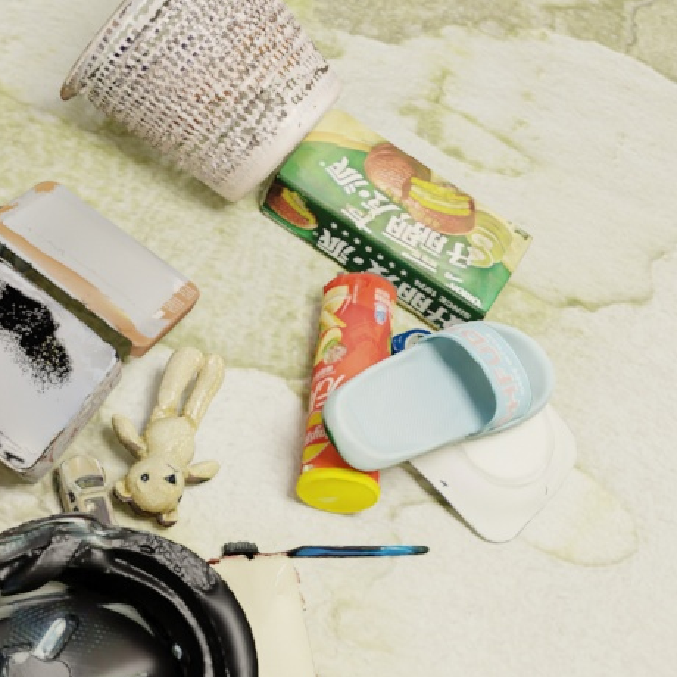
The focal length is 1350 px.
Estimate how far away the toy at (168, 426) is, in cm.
113.8
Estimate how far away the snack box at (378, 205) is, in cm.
129.4
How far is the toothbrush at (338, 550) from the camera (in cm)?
115.3
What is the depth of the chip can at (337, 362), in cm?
119.5
